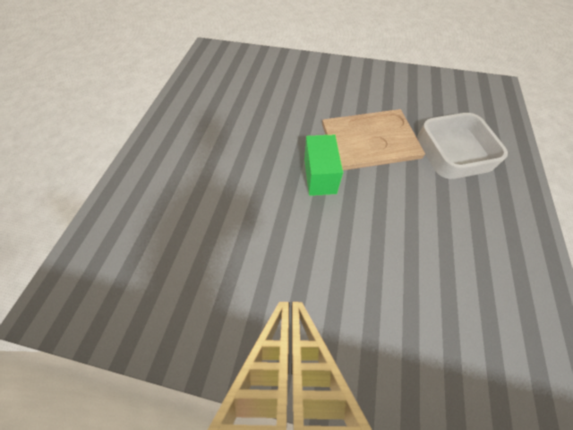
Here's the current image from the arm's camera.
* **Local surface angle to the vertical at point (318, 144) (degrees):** 90
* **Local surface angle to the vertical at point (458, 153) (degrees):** 90
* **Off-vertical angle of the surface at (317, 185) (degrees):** 0
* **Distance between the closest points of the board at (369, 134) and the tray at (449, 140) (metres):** 0.009
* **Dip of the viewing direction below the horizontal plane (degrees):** 62
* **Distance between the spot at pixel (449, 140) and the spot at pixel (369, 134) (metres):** 0.167
